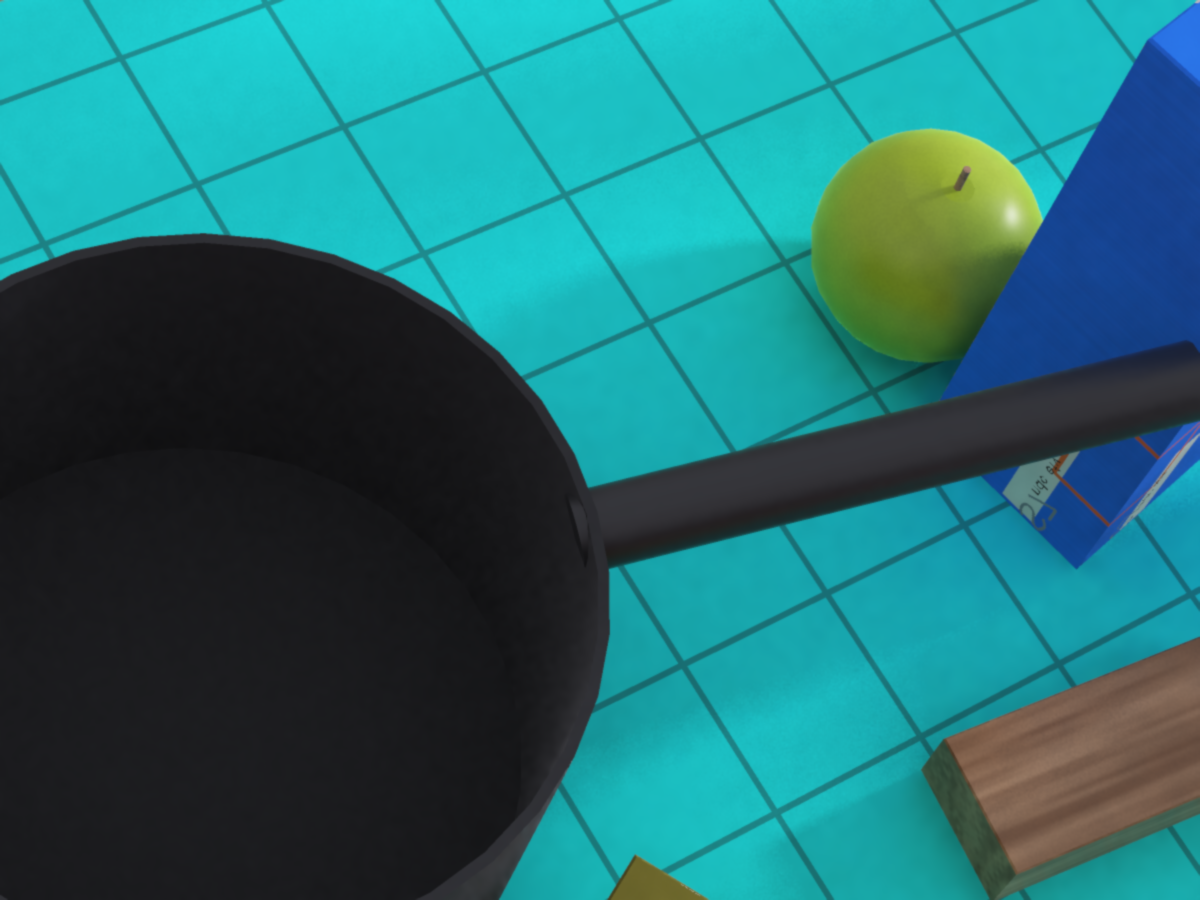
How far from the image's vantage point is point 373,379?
806 millimetres

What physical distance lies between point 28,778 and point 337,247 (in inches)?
7.90

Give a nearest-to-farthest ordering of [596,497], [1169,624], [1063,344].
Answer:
[596,497], [1063,344], [1169,624]

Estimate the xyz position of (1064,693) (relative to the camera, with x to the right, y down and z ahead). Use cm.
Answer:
(13.6, 7.1, 84.7)

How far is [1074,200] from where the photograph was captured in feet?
2.595

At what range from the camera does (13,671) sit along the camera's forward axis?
81.5 centimetres

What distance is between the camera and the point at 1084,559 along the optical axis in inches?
35.05

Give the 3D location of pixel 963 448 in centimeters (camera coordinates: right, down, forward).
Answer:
(9.5, 0.0, 75.5)

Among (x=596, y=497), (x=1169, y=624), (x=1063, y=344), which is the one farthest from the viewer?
(x=1169, y=624)

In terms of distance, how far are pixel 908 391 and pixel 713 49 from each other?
139 millimetres

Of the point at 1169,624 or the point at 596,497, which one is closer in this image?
the point at 596,497

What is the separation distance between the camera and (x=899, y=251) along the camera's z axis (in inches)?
34.20

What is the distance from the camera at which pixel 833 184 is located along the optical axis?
35.18 inches

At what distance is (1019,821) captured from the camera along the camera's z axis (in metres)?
0.825

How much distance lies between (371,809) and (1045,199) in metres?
0.317

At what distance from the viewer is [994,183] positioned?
0.878 meters

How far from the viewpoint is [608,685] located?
0.850 metres

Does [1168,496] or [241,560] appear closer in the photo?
[241,560]

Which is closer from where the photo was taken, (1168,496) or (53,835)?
(53,835)

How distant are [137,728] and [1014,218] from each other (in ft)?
0.994

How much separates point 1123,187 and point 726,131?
0.678ft

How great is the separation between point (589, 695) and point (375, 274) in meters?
0.130

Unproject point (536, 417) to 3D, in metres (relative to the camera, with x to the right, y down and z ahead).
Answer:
(-0.017, -0.009, 0.758)
